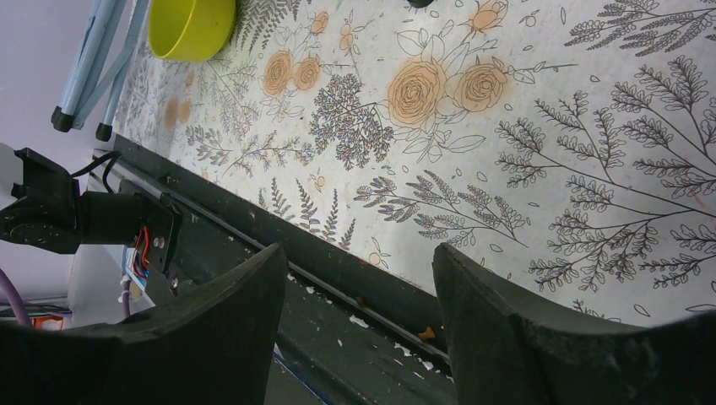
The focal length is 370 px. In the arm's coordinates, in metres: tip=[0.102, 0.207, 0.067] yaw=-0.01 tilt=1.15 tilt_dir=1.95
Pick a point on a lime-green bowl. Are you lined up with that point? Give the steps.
Lime-green bowl: pixel (190, 23)
Going straight down, the gripper lands at: (438, 251)
Offset right in the image ≈ -0.209 m
Offset up in the image ≈ 0.203 m
Image right, in the arm's axes = (cos(yaw), sin(yaw)) = (cos(-0.01), sin(-0.01)) = (1.000, -0.010)
Image up, in the arm's axes = (-sin(yaw), cos(yaw)) = (0.010, 1.000)
Move = offset right × image right + offset up × image up = -0.209 × (1.000, -0.010) + 0.203 × (0.010, 1.000) = (-0.207, 0.205) m
Target = tip + move = (0.102, 0.207) + (-0.207, 0.205) = (-0.105, 0.412) m
Distance to move = √((-0.207)² + 0.205²) = 0.291 m
Lined up (within 0.02 m)? 0.291 ≥ 0.02, so no
